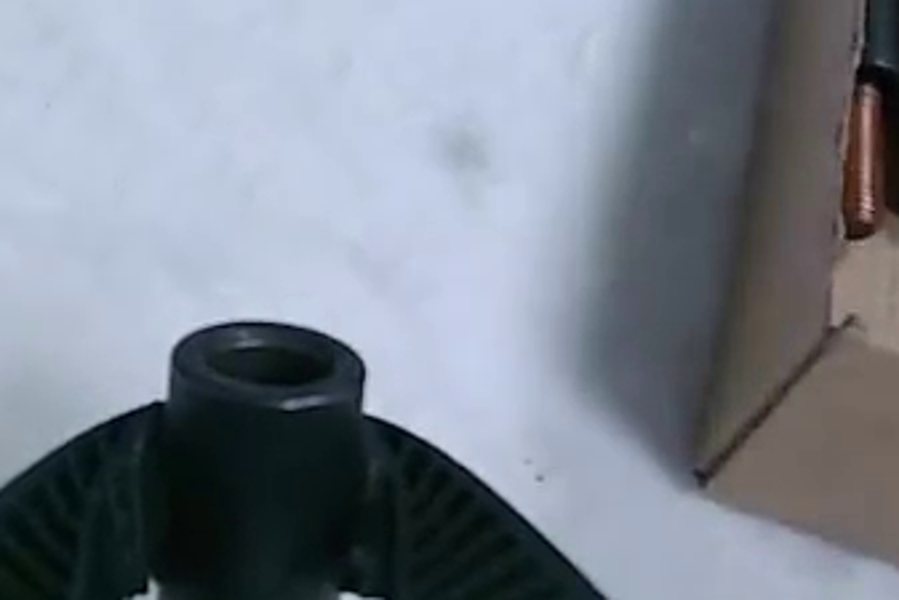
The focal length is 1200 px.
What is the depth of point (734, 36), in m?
0.252
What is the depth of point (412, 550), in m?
0.108
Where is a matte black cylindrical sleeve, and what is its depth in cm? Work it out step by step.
Location: (257, 473)
Edges: (153, 505), (350, 541)
Apparent size = √((350 − 153)² + (541 − 505)²) = 200 px
Physical size ≈ 2.0 cm
Distance from the camera = focal length × physical size / apparent size = 1200 × 2.0 / 200 = 12.0 cm
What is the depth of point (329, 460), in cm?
11.7
